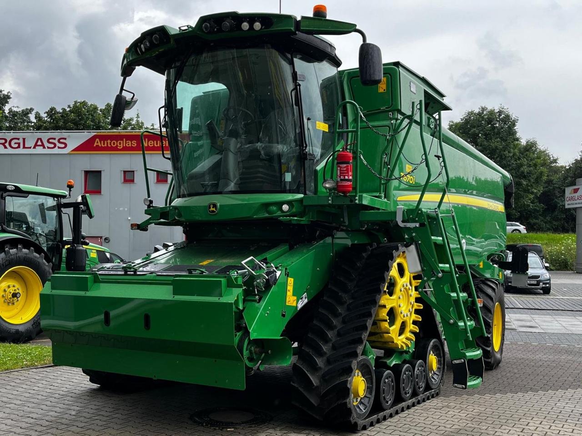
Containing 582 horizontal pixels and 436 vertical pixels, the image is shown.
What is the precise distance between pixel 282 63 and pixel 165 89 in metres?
1.41

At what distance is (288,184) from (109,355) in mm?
2345

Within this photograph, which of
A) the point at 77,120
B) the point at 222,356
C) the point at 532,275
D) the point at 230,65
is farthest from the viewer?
the point at 77,120

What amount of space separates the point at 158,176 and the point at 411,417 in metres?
15.5

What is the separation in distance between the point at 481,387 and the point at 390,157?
132 inches

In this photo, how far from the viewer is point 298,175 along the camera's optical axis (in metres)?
6.30

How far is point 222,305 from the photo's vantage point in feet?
16.6

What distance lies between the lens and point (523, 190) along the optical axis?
180 feet

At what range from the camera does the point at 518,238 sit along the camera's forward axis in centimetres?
4303

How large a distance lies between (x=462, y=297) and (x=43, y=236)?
824 centimetres

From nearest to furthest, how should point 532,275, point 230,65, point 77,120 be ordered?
point 230,65
point 532,275
point 77,120

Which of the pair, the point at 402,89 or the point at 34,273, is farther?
the point at 34,273

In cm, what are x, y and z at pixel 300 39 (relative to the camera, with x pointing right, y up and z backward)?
(9, 173, -615)

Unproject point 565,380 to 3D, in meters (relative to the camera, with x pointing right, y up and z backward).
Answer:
(3.77, -2.23, -8.70)

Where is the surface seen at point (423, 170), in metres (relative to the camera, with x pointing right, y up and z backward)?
(1.69, 0.61, -8.07)

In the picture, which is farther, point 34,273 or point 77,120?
point 77,120

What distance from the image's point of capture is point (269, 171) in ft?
20.6

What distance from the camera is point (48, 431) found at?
18.8 feet

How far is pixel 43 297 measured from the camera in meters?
6.18

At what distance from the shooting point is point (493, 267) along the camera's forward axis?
10.8 m

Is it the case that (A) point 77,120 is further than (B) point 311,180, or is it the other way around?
(A) point 77,120

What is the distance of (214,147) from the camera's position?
21.2 feet

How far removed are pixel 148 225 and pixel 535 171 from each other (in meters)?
54.6
